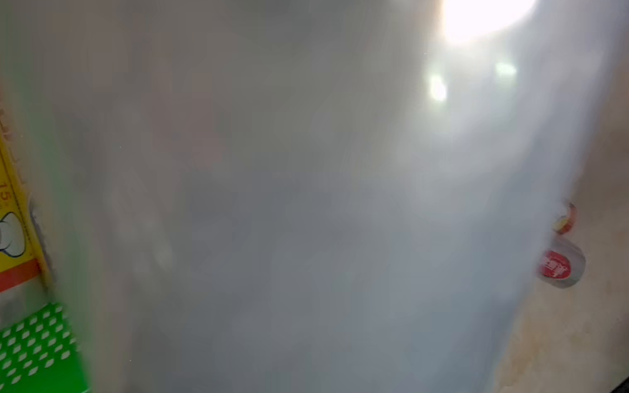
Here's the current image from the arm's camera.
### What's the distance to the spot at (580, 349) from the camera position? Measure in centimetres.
Close to 53.5 centimetres.

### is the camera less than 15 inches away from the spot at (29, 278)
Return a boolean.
True

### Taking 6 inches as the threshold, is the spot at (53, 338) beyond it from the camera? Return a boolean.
True

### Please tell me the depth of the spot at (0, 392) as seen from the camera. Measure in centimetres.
Maybe 19.0 centimetres.

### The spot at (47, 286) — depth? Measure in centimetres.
It's about 24.0 centimetres away.

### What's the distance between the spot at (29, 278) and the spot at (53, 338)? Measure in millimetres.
I'd say 39 millimetres.

